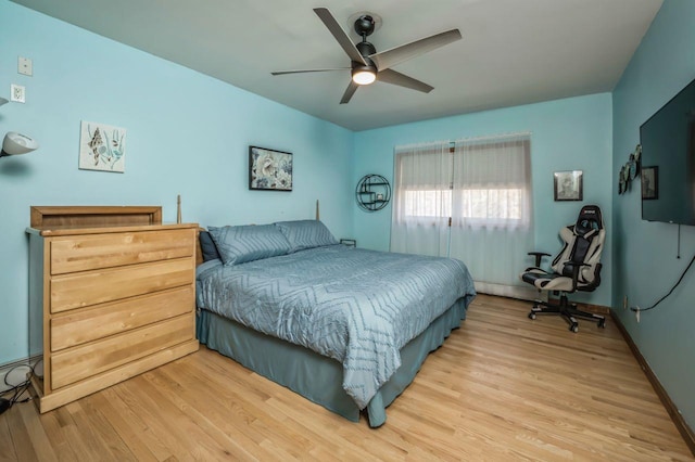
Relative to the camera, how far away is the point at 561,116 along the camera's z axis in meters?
3.65

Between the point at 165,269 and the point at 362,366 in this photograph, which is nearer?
the point at 362,366

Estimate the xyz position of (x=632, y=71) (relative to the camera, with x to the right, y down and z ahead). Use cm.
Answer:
(244, -137, 265)

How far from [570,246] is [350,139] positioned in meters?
3.44

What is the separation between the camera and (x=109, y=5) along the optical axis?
2.01m

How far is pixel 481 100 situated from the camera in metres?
3.66

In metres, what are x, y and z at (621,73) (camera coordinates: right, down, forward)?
(2.59, -1.49, 2.93)

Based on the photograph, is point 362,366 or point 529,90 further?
point 529,90

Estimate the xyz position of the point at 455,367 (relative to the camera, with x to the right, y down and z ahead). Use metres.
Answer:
(0.80, 1.01, 2.29)

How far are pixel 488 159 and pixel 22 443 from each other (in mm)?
4688

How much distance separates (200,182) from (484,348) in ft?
9.89

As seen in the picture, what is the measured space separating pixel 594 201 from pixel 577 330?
1536mm

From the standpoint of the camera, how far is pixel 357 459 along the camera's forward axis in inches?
56.4

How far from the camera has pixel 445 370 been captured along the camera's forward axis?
224 cm

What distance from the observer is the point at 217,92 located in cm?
317

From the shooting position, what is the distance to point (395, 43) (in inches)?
95.1

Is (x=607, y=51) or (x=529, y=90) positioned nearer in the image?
(x=607, y=51)

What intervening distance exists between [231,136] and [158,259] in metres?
1.67

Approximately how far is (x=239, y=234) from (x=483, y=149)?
3239mm

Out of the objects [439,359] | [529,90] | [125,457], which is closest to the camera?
[125,457]

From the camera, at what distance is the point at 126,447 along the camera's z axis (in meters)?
1.48

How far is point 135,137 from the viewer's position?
2551 millimetres

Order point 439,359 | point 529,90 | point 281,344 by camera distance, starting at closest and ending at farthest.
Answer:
point 281,344, point 439,359, point 529,90
